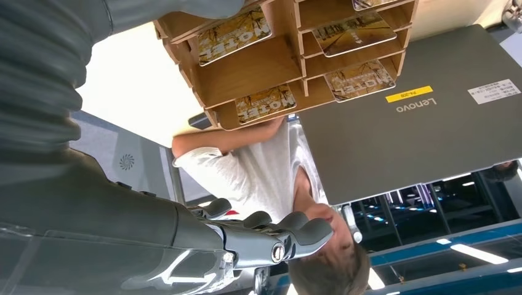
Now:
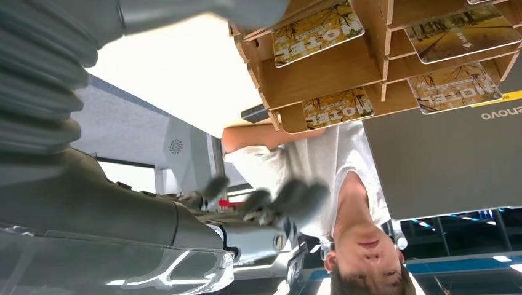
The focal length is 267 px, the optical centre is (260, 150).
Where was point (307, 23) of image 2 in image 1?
[227, 26]
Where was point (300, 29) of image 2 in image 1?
[220, 32]
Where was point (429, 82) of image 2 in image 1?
[341, 77]
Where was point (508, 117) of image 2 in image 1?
[416, 109]
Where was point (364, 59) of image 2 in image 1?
[286, 59]
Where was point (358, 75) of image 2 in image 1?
[282, 73]
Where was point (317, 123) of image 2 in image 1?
[248, 117]
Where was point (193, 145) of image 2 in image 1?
[146, 160]
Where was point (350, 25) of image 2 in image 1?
[261, 28]
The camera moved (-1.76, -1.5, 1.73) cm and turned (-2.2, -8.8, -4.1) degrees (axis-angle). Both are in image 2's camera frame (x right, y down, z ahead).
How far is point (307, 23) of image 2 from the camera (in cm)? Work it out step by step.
Same point in image 1: (227, 26)
Lens distortion: small
Corrected for the turn = (227, 26) rotated by (2.2, 8.8, 4.1) degrees = (277, 13)
Shift in x = 277 - 307 = -30 px
Pixels from centre = 277 - 260 = 17 px
Depth = (focal length × move right - pixels from centre × move ahead) / shift = (267 × (-1.76) - 17 × 1.73) / (-30) = (-469.92 - 29.41) / (-30) = -499.33 / (-30) = 16.6 cm
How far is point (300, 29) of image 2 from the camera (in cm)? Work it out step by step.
Same point in image 1: (220, 32)
Lens distortion: small
Corrected for the turn = (220, 32) rotated by (2.2, 8.8, 4.1) degrees = (270, 19)
Shift in x = 270 - 300 = -30 px
Pixels from centre = 270 - 260 = 10 px
Depth = (focal length × move right - pixels from centre × move ahead) / shift = (267 × (-1.76) - 10 × 1.73) / (-30) = (-469.92 - 17.3) / (-30) = -487.22 / (-30) = 16.2 cm
